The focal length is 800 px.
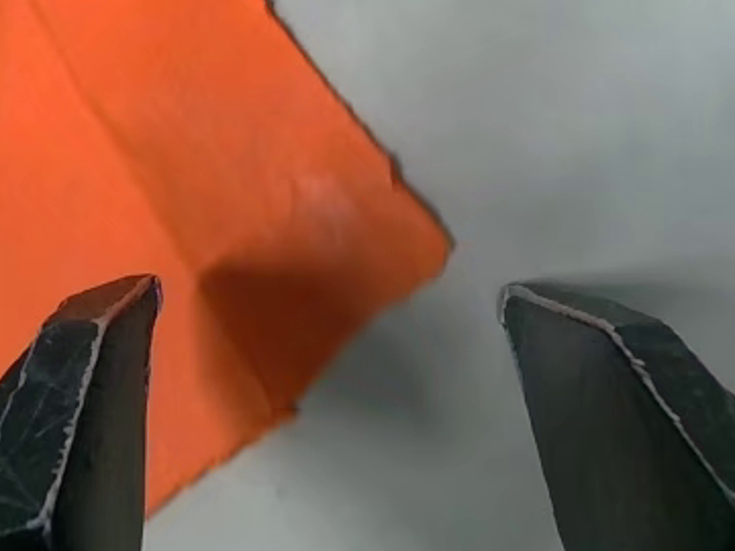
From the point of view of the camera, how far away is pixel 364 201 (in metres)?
0.111

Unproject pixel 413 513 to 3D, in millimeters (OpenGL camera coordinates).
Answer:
(6, -31, -108)

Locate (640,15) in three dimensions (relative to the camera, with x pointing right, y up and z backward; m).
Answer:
(0.034, 0.033, -0.102)

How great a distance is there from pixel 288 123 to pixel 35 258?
0.155 ft

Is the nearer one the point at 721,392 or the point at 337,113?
the point at 721,392

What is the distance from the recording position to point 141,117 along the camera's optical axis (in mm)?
118

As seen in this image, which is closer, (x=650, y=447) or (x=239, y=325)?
(x=650, y=447)

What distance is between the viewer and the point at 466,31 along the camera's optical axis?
106mm

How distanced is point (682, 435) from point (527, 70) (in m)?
0.053

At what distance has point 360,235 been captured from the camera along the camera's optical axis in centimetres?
11.1

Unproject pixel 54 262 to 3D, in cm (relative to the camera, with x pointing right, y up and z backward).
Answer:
(-5.0, 0.2, -12.3)

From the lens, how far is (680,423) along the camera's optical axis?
7.1 centimetres

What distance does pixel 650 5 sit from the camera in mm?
101

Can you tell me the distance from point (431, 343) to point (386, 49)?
1.59 inches

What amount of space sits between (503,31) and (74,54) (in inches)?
2.62

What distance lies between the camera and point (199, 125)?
116 mm

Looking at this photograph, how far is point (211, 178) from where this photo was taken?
0.116 metres

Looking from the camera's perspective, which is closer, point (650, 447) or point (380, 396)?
point (650, 447)

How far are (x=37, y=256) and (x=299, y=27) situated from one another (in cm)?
5.5

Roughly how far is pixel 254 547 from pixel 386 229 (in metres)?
0.048

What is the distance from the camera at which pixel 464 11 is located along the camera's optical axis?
0.349ft
